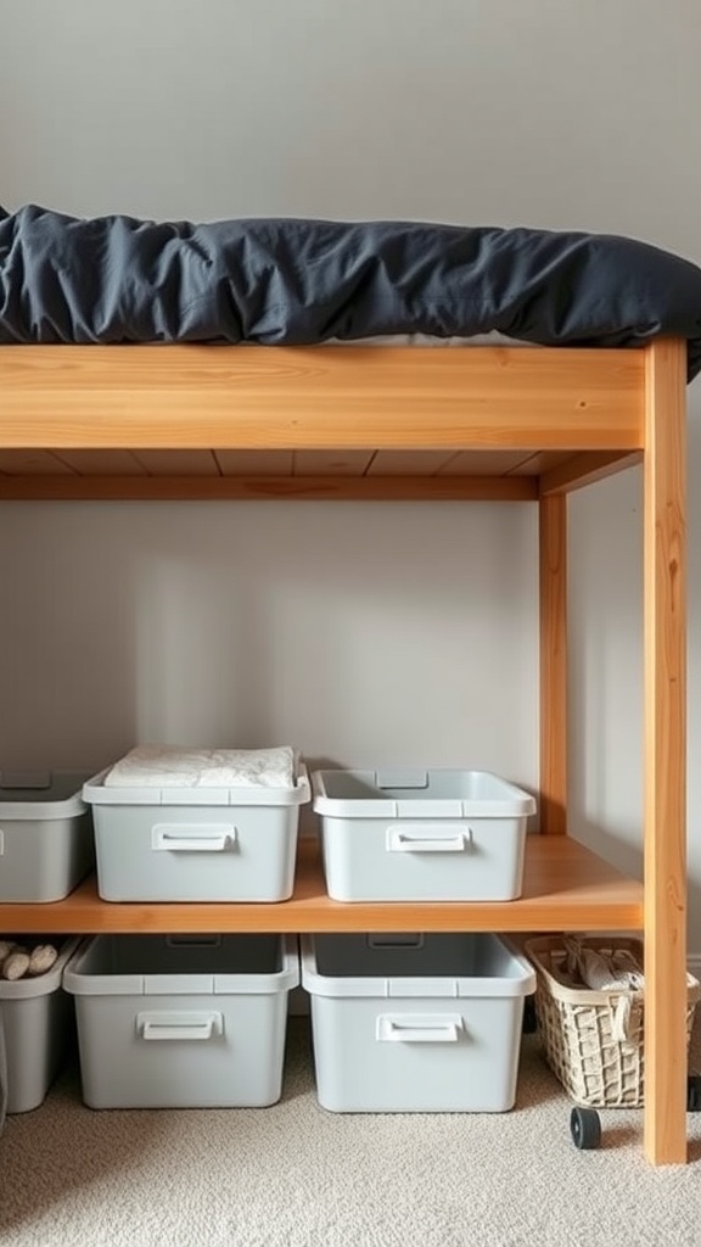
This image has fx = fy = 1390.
Input: How far is the wooden bed post at (x=662, y=750) from where the picture was taken? (in m) Tell me briefly.
Output: Depth: 1.92 metres.
Input: How big is the depth gap between the spot at (x=11, y=626) and the white bin handle at (x=419, y=1029)? (in m) Tell me briefly.
Output: Approximately 0.44 metres.
Input: Compute the depth of the gray plastic storage bin at (x=181, y=1018) in camera coordinates. (in m) Tell me briefly.
Output: Roughly 2.02 metres from the viewpoint.
